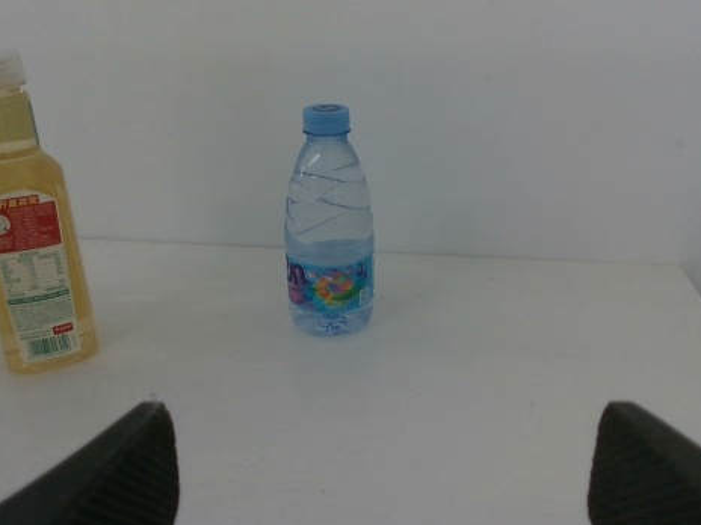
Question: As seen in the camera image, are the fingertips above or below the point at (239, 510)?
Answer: Above.

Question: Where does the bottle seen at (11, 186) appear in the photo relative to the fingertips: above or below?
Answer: Above.

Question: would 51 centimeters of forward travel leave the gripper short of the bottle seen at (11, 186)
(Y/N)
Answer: N.

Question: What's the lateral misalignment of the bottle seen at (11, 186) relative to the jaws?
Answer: 20.9 centimeters to the left.

